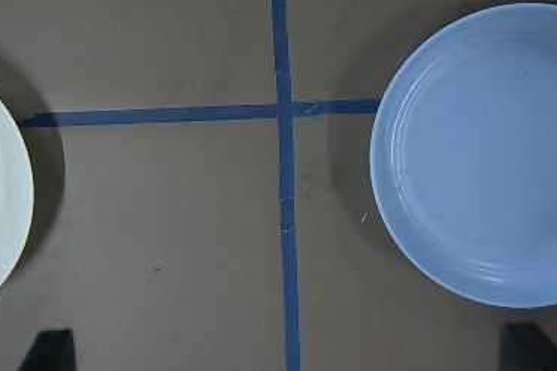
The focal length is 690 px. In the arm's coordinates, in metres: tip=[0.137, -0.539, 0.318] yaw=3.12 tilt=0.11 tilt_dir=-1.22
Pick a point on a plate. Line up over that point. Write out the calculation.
Plate: pixel (524, 136)
Where the gripper would land: (269, 169)
Gap right in the image ≈ 0.174 m
Gap up in the image ≈ 0.020 m
Image right, in the arm's axes = (cos(yaw), sin(yaw)) = (cos(3.12), sin(3.12)) = (-1.000, 0.022)
Image up, in the arm's axes = (-sin(yaw), cos(yaw)) = (-0.022, -1.000)
Move = gap right × image right + gap up × image up = 0.174 × (-1.000, 0.022) + 0.020 × (-0.022, -1.000) = (-0.174, -0.016) m
New position = tip + move = (0.137, -0.539) + (-0.174, -0.016) = (-0.037, -0.555) m
Distance to move = √((-0.174)² + (-0.016)²) = 0.175 m
Lined up before the move (within 0.02 m)? 0.175 ≥ 0.02, so no
